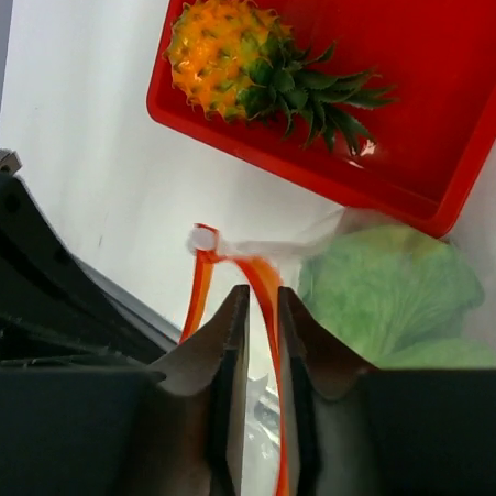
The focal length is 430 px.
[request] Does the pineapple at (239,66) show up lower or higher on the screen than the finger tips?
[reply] higher
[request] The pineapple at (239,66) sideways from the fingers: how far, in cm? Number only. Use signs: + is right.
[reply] -1.9
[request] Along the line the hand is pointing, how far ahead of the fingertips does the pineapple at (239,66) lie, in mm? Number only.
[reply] 228
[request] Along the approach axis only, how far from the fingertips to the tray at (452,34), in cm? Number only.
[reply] 24.9
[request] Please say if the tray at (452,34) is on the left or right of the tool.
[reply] right
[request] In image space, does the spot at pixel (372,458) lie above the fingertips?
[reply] no
